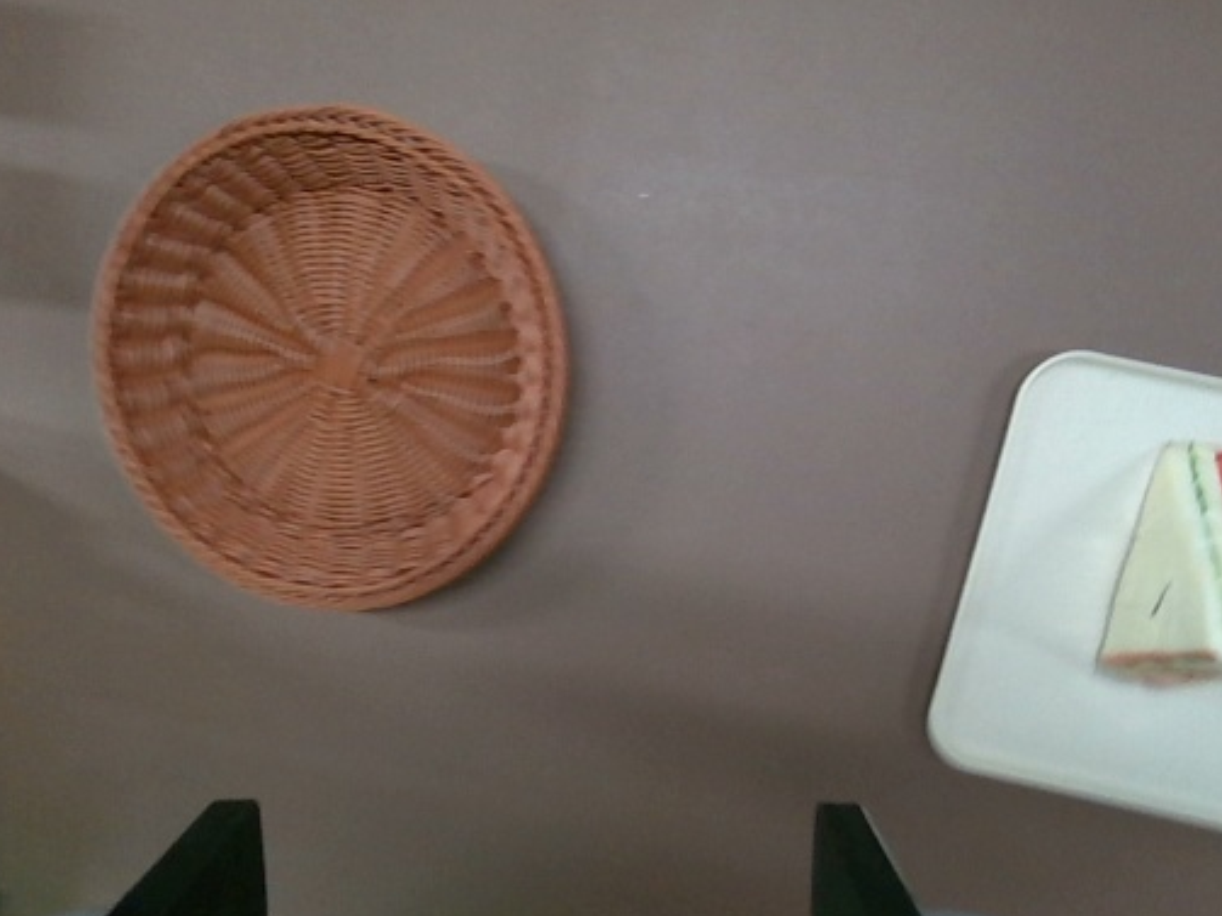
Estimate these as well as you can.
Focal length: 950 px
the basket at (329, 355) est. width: 294 mm.
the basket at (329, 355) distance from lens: 594 mm.
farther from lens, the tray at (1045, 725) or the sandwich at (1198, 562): The tray.
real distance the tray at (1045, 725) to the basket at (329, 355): 506 mm.
